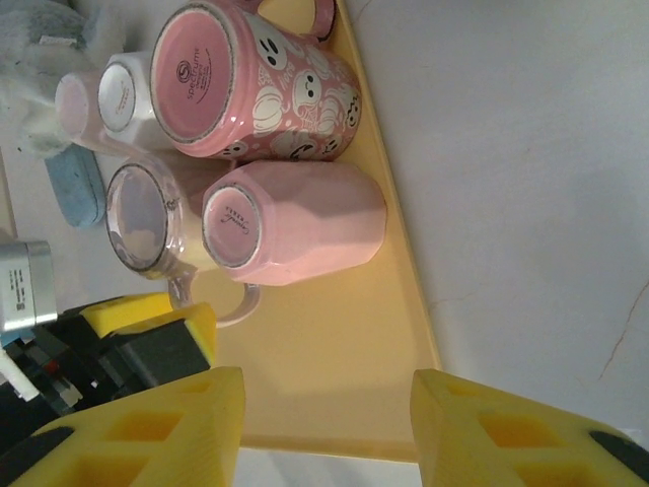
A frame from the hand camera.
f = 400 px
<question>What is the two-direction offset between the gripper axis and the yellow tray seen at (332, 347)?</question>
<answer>The gripper should go 5 mm right and 151 mm down.</answer>
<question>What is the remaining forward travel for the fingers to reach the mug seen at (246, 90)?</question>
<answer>Approximately 146 mm.</answer>
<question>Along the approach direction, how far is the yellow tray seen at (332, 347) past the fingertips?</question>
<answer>185 mm along the approach axis.</answer>
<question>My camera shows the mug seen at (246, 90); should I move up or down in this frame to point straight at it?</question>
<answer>Go up.</answer>
